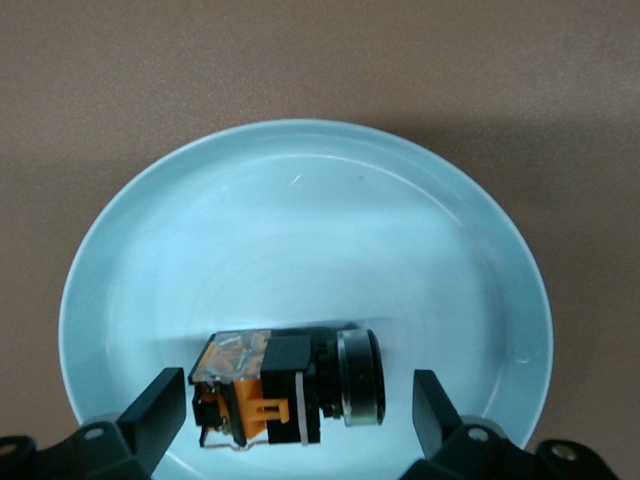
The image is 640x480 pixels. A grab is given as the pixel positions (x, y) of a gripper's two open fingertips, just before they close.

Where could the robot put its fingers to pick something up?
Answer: [[255, 448], [331, 283]]

